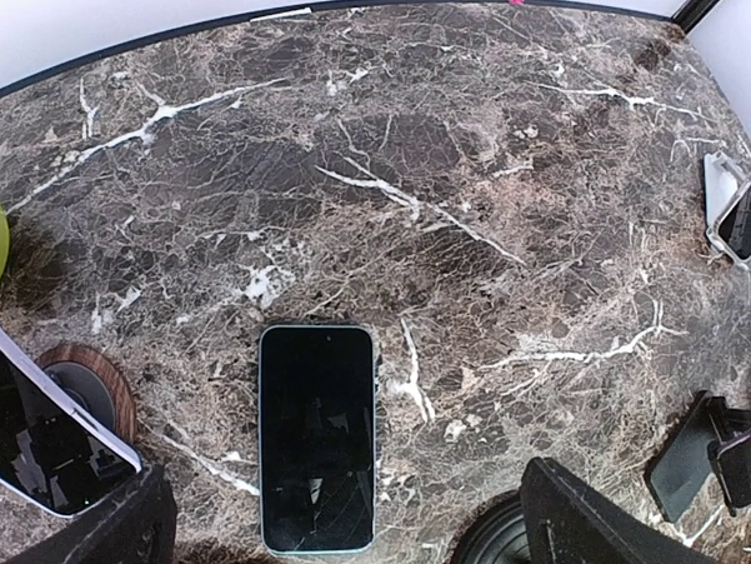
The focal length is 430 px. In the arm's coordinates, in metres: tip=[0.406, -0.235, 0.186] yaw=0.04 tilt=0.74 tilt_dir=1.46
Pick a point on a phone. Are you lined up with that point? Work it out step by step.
Phone: pixel (316, 455)
Going straight down, the gripper lands at: (314, 437)
Offset right in the picture ≈ 0.002 m
Offset up in the picture ≈ -0.012 m
Picture right, in the arm's axes = (cos(yaw), sin(yaw)) = (cos(0.04), sin(0.04)) = (0.999, 0.040)
Picture up, in the arm's axes = (-sin(yaw), cos(yaw)) = (-0.040, 0.999)
Move = offset right · picture right + offset up · picture up = 0.002 · (0.999, 0.040) + (-0.012) · (-0.040, 0.999) = (0.002, -0.012) m
New position = tip + move = (0.406, -0.235) + (0.002, -0.012) = (0.408, -0.247) m
Length of the move = √(0.002² + (-0.012)²) = 0.012 m
Lined up (within 0.02 m)? 0.012 < 0.02, so yes
